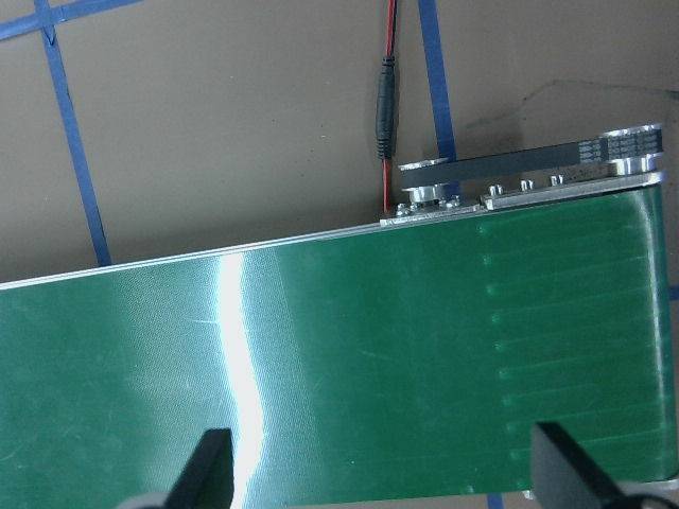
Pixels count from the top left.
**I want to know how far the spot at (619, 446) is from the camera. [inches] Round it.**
That's 10 inches.

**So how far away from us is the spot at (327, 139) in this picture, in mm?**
That's 309 millimeters.

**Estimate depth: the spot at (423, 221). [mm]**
Roughly 244 millimeters from the viewpoint.

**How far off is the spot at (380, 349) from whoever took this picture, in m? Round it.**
The camera is 0.26 meters from the spot at (380, 349).

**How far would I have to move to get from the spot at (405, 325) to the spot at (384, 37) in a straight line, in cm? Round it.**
Roughly 17 centimeters in a straight line.

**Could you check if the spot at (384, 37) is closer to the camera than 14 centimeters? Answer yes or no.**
no

